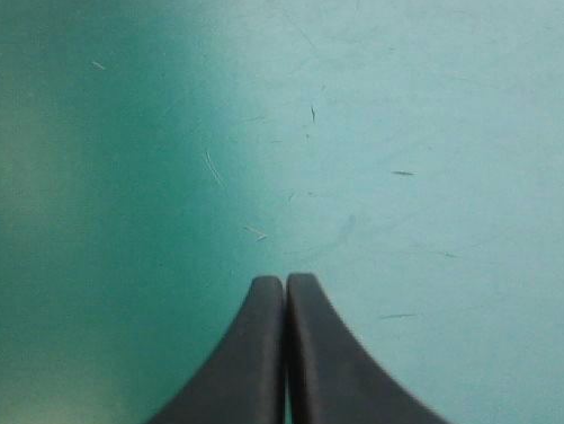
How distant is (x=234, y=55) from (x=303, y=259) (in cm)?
10.5

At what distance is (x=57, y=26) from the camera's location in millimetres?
270

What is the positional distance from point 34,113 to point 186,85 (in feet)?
0.231

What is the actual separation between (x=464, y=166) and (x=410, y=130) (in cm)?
2.8

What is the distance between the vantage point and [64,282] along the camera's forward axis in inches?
9.02

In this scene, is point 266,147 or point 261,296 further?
point 266,147

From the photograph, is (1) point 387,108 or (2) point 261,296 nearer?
(2) point 261,296

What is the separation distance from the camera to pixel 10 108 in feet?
0.838

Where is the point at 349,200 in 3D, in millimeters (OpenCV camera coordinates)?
(29, -5, 239)

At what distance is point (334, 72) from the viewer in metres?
0.260

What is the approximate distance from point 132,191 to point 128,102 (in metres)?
0.045

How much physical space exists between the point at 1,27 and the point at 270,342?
9.88 inches

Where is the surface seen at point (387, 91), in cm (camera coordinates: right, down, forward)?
(4.9, -5.6, 25.6)

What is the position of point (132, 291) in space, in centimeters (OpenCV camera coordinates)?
(-6.0, 3.2, 22.8)

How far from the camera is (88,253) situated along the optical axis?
0.233 meters

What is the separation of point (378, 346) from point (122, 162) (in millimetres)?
133

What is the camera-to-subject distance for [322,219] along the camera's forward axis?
0.236 metres

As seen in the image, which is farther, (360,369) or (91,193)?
(91,193)

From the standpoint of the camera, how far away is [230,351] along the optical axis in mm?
88

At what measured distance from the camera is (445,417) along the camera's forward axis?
21.1cm

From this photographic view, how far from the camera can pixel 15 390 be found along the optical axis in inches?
8.52
